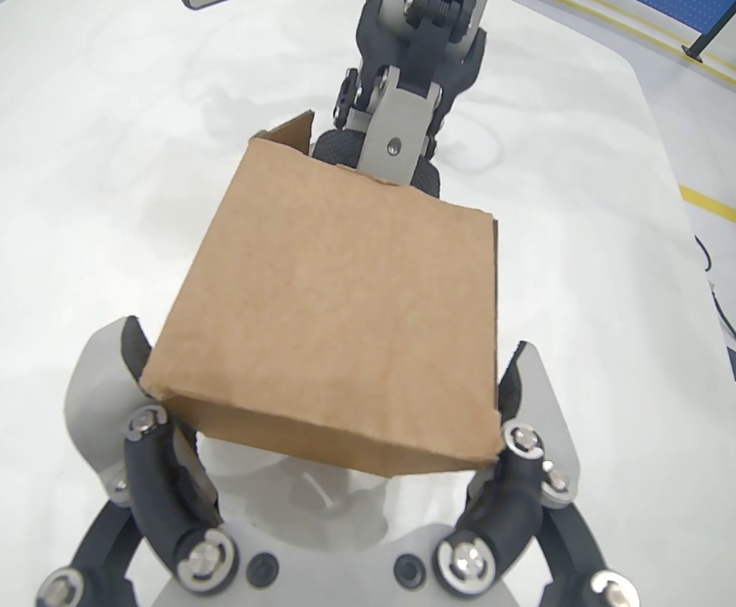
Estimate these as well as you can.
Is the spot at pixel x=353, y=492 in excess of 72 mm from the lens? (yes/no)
Yes

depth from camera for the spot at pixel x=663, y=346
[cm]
~23.1 cm

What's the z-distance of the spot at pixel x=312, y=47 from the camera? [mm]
~281 mm

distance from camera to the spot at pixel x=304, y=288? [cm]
~8.4 cm

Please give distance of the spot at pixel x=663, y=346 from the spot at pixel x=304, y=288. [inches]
~10.2 in

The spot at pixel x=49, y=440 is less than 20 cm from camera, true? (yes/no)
Yes

